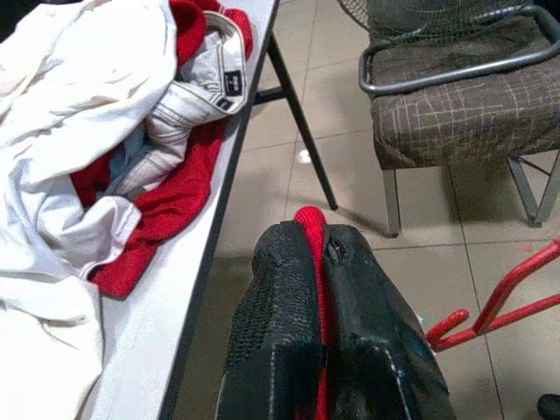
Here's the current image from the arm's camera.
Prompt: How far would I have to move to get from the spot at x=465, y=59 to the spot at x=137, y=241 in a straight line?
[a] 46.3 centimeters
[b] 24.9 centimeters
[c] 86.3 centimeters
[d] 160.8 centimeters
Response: [c]

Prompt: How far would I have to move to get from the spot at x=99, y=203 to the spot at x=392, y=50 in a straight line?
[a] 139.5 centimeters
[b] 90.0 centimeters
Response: [b]

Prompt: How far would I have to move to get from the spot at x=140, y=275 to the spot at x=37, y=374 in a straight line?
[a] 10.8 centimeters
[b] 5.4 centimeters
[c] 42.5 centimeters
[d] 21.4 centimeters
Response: [a]

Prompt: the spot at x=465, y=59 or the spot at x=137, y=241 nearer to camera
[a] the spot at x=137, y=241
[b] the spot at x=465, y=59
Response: [a]

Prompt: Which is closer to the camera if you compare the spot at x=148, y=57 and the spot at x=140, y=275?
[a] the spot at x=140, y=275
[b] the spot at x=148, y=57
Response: [a]

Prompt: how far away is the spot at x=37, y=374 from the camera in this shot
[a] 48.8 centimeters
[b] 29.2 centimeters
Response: [b]

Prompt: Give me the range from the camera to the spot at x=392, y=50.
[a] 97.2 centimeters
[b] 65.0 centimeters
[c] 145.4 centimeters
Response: [a]

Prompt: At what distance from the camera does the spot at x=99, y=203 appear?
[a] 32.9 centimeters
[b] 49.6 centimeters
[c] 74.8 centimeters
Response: [a]

